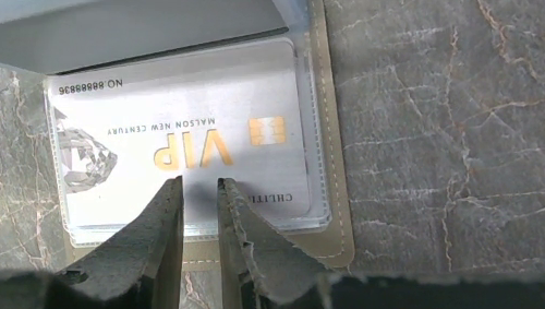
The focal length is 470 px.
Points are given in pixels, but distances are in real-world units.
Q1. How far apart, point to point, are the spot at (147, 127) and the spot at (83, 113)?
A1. Approximately 25 millimeters

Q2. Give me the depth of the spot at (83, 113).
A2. Approximately 157 millimeters

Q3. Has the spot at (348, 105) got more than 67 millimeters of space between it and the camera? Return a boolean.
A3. True

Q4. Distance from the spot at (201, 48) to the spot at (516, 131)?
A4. Approximately 95 millimeters

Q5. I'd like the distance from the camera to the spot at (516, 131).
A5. Approximately 143 millimeters

